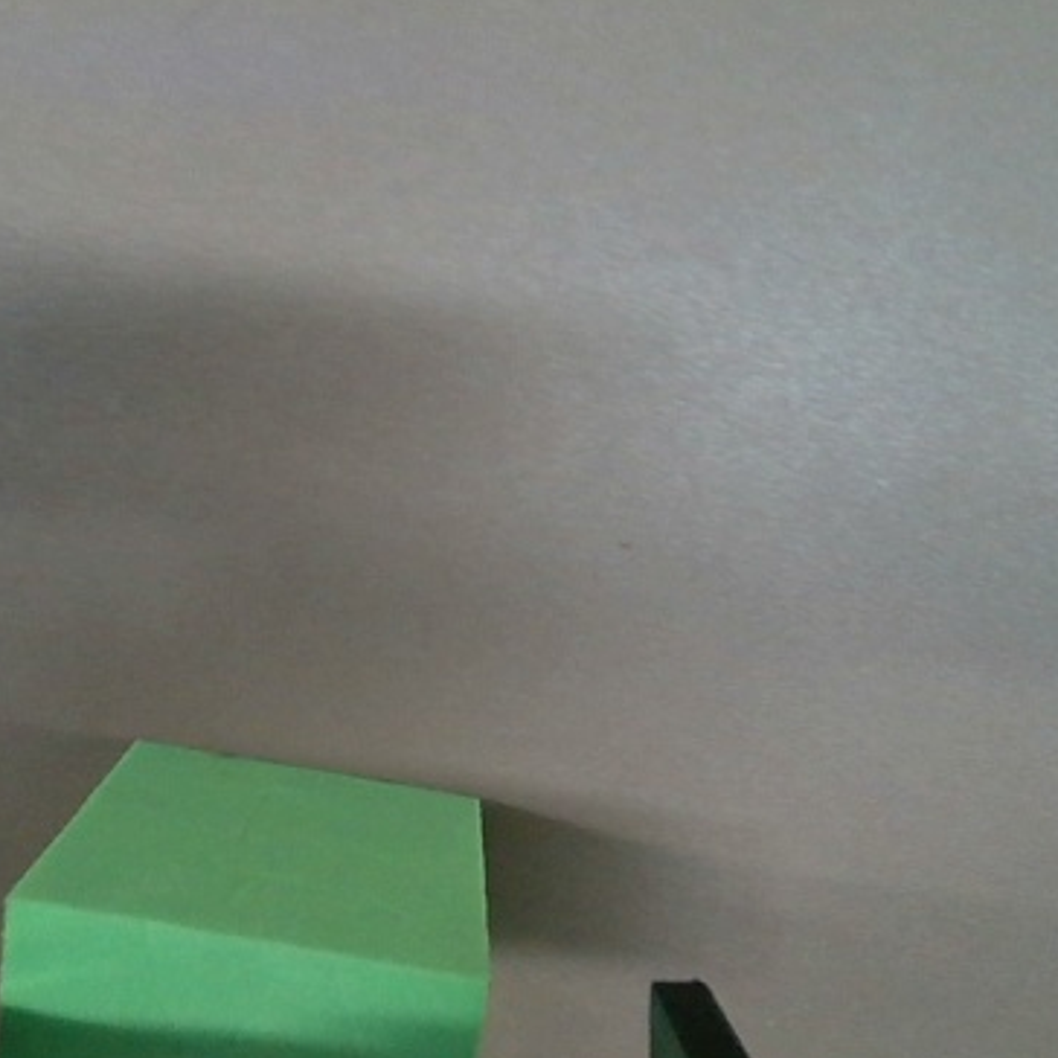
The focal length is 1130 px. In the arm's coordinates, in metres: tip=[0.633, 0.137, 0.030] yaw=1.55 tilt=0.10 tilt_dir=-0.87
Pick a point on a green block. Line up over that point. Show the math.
Green block: pixel (245, 949)
Spot straight below the gripper: (322, 1001)
Gap right in the image: about -0.005 m
Gap up in the image: about 0.022 m
Image right, in the arm's axes = (cos(yaw), sin(yaw)) = (cos(1.55), sin(1.55)) = (0.021, 1.000)
Image up, in the arm's axes = (-sin(yaw), cos(yaw)) = (-1.000, 0.021)
Move = gap right * image right + gap up * image up = -0.005 * (0.021, 1.000) + 0.022 * (-1.000, 0.021) = (-0.022, -0.005) m
Goal = tip + move = (0.633, 0.137) + (-0.022, -0.005) = (0.611, 0.132) m
Length of the move = sqrt((-0.022)^2 + (-0.005)^2) = 0.023 m
Already lined up (within 0.02 m)? 0.023 >= 0.02, so no
